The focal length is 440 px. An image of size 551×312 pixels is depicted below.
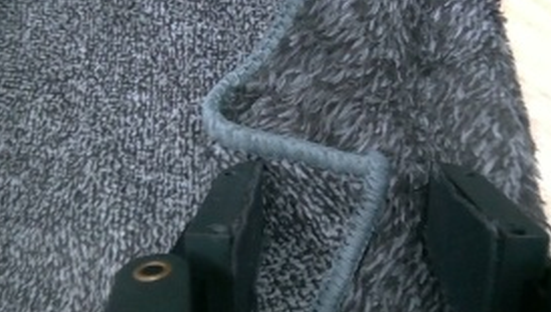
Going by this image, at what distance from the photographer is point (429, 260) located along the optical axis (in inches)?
3.47

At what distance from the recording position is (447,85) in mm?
102

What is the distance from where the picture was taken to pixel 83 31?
146mm

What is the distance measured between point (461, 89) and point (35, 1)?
14.1 centimetres

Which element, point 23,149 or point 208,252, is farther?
point 23,149

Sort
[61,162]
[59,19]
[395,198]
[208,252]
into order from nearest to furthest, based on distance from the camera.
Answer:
1. [208,252]
2. [395,198]
3. [61,162]
4. [59,19]

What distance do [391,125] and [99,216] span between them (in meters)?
0.070

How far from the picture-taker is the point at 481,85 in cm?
9.8

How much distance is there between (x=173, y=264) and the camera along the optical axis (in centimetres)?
6.8

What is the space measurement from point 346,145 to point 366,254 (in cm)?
2.4

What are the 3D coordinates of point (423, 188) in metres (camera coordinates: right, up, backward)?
(0.033, -0.007, -0.094)

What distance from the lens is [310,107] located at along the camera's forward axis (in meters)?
0.104

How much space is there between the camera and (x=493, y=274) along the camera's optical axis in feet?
0.215

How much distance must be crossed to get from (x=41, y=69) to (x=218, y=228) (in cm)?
10.5

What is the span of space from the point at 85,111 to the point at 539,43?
0.130 m

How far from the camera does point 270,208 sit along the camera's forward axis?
0.318 ft

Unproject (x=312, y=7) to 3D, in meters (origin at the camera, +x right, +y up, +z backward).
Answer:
(0.010, 0.039, -0.117)

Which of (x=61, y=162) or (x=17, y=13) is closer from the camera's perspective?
(x=61, y=162)

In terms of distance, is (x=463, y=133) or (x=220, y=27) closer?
(x=463, y=133)

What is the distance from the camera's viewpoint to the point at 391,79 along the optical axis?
103mm

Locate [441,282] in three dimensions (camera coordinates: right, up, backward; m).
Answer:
(0.033, -0.025, -0.083)

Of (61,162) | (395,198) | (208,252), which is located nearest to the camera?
(208,252)

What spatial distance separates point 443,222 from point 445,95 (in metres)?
0.034
